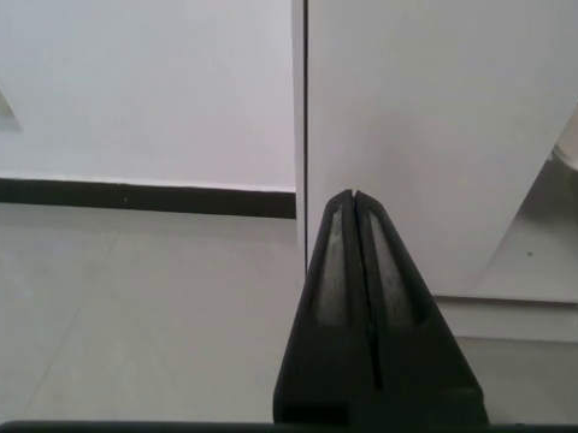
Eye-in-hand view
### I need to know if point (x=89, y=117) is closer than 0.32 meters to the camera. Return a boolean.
false

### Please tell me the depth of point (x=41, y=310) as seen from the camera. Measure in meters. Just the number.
0.703

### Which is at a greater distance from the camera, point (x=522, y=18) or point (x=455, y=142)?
point (x=455, y=142)

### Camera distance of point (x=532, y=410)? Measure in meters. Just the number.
0.560

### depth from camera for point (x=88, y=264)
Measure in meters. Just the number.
0.757

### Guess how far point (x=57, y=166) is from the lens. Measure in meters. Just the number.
0.790

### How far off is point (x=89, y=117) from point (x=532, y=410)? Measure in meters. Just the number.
0.869

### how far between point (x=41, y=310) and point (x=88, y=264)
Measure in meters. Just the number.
0.106

